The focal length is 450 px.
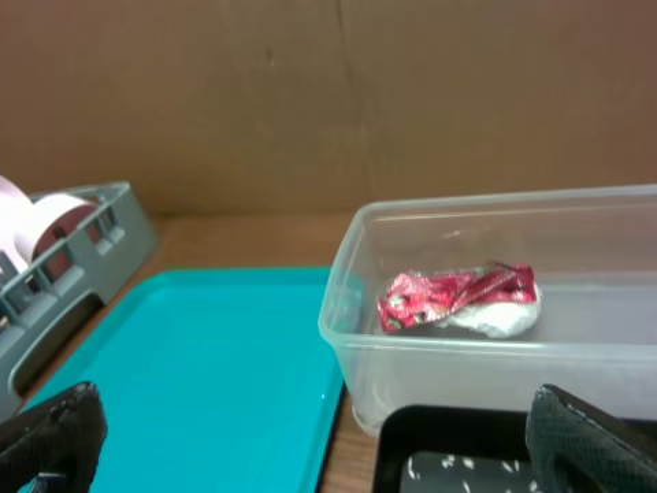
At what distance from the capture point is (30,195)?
850mm

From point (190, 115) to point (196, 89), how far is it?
43mm

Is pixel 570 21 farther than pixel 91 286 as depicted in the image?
No

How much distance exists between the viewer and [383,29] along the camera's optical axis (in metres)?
0.515

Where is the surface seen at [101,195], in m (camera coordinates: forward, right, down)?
(0.659, -0.344, -0.078)

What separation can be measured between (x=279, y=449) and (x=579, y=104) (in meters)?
0.481

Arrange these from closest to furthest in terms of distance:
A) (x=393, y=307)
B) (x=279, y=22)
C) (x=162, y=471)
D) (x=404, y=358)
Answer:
(x=404, y=358), (x=162, y=471), (x=393, y=307), (x=279, y=22)

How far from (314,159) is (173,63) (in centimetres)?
23.7

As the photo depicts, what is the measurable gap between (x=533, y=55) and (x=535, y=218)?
0.209 m

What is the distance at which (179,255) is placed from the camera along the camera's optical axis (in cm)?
65.3

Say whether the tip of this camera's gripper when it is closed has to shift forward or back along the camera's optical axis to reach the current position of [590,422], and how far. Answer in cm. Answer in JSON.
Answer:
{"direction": "back", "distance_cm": 1.9}

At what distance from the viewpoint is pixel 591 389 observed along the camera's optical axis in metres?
0.269

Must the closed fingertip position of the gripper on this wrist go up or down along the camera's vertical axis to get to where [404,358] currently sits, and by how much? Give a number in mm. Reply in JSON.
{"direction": "down", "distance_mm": 36}

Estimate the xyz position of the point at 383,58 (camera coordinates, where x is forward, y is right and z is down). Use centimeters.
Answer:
(53.4, 6.6, -22.6)

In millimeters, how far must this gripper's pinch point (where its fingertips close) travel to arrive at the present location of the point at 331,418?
271

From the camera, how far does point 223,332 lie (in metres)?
0.478

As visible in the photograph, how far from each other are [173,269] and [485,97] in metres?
0.464

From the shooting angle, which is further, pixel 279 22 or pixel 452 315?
pixel 279 22

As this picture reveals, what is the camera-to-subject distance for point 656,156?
1.697 feet

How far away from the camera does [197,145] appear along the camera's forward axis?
67.5cm

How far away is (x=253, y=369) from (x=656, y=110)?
50.7cm

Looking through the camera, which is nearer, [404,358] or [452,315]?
[404,358]

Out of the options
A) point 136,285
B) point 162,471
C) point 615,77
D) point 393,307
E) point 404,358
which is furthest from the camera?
point 136,285

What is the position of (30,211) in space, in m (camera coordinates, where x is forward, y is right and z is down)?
(0.542, -0.374, -0.044)

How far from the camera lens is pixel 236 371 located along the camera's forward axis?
421 mm

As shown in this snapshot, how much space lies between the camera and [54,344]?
494mm

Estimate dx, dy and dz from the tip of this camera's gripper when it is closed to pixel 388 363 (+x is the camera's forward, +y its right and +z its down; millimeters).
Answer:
(196, 42, 42)
